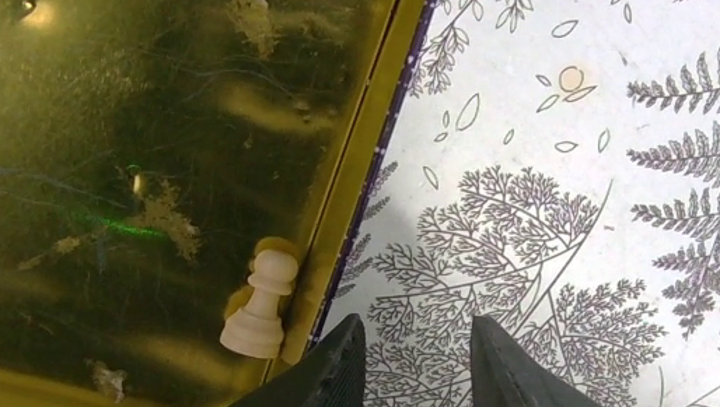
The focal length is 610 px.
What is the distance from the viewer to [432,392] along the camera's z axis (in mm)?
189

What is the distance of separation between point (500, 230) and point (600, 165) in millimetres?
37

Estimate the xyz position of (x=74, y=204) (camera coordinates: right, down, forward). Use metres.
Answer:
(-0.073, 0.001, 0.165)

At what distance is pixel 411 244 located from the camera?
0.586ft

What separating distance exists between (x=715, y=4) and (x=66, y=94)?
18.1cm

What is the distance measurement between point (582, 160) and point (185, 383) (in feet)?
0.444

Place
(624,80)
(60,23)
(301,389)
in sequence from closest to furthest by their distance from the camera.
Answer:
1. (301,389)
2. (60,23)
3. (624,80)

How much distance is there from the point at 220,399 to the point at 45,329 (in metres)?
0.051

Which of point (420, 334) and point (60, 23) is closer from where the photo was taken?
point (60, 23)

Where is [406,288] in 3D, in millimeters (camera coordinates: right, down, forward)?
(14, 26, 181)

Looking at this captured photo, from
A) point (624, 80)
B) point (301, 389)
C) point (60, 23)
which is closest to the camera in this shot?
point (301, 389)

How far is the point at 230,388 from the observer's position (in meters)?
0.181

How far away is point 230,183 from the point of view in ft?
0.553

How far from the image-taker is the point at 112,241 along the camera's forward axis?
16.8cm

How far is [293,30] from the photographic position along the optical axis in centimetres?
16.3

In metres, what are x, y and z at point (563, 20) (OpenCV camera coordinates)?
(0.058, -0.052, 0.171)

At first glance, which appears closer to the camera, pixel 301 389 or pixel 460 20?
pixel 301 389

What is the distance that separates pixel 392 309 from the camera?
0.182m

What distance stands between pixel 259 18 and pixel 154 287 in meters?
0.077

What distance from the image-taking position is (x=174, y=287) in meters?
0.173

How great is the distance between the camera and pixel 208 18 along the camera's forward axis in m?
0.159

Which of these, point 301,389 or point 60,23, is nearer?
point 301,389
